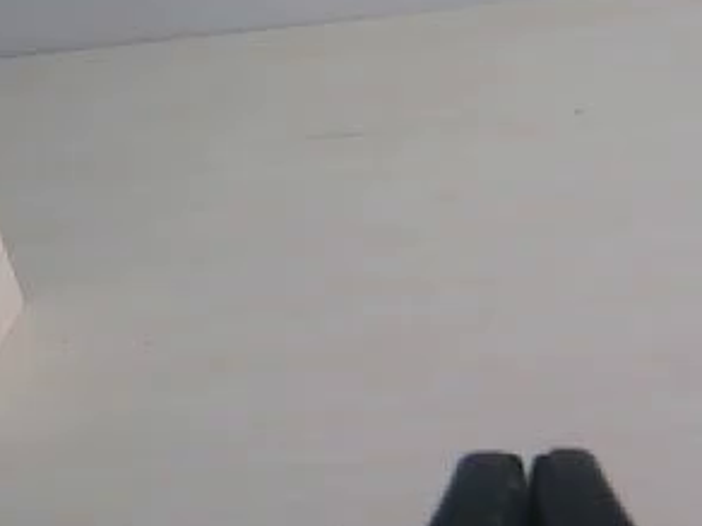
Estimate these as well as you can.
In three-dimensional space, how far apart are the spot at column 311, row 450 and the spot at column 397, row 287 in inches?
3.6
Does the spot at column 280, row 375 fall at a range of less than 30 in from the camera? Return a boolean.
True
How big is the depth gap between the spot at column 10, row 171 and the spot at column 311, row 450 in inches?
7.7
